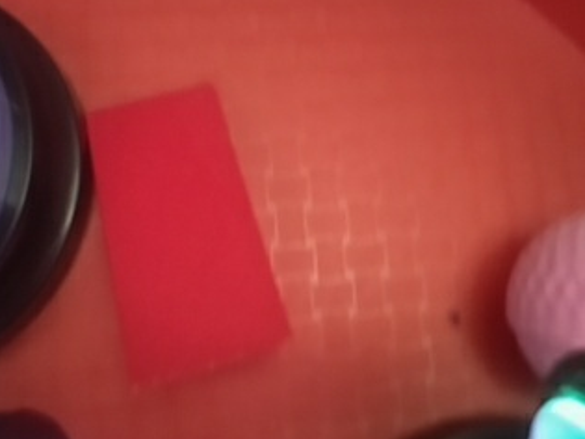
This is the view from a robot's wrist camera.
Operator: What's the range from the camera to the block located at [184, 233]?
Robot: 0.122 m
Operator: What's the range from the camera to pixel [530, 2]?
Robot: 0.155 m
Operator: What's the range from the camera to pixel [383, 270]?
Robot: 0.140 m
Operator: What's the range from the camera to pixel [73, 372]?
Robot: 0.129 m
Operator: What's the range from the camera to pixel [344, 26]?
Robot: 0.148 m
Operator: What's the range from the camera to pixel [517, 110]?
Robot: 0.150 m
